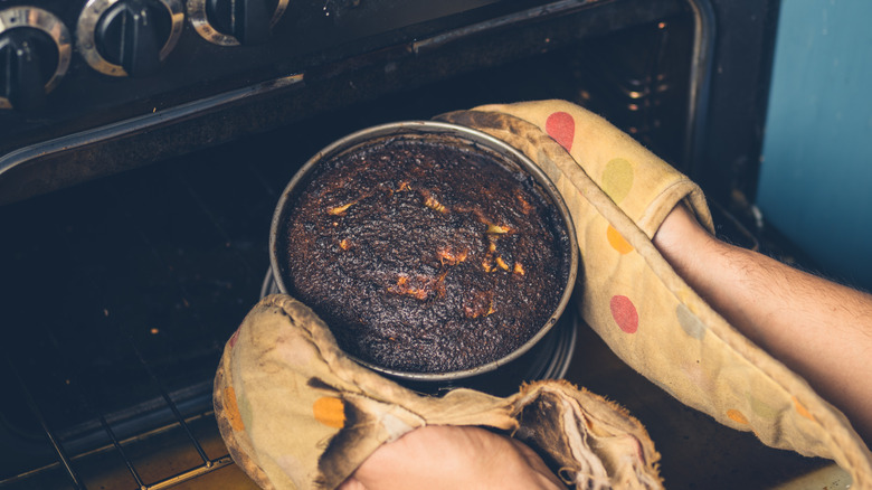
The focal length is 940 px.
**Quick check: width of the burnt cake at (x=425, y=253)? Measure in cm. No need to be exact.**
approx. 21 cm

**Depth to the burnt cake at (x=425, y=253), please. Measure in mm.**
approx. 688 mm

